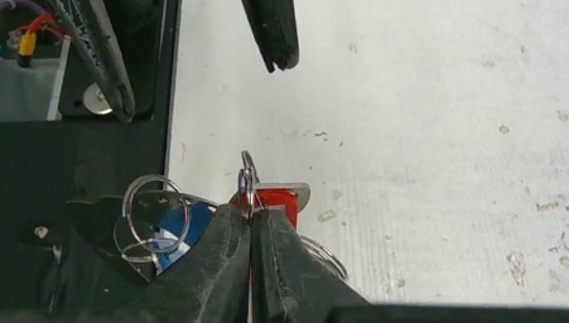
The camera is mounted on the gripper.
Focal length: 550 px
Input: If I'm looking through this camera, how far away is the point at (466,10)?
Output: 450 mm
Input: Which one's further back, the point at (321,57) or the point at (77,203)?
Output: The point at (321,57)
Input: Measure the straight-line distance from the point at (384,70) to the point at (66,126).
Output: 241 mm
Input: Which sits closer to the camera, the point at (37,23) or the point at (312,246), in this frame?
Output: The point at (312,246)
Input: Roughly how far is the point at (37,23) from the point at (77,203) in the actual scene?
Output: 160 mm
